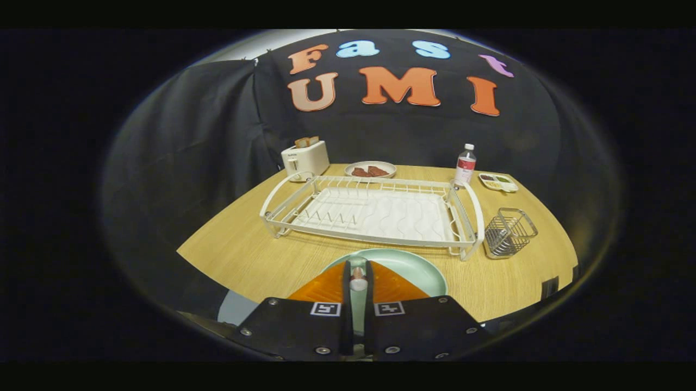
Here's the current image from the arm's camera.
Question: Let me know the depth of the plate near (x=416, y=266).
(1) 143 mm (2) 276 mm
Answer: 2

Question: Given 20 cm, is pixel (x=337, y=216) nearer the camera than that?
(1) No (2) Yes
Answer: 1

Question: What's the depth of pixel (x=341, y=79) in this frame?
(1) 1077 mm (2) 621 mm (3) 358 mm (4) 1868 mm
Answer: 2

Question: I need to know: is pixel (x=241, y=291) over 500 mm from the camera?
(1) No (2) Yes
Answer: 1

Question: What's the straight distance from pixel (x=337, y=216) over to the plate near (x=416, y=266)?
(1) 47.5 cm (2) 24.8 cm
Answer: 2

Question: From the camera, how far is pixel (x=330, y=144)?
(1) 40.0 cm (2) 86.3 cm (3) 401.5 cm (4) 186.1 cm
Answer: 2

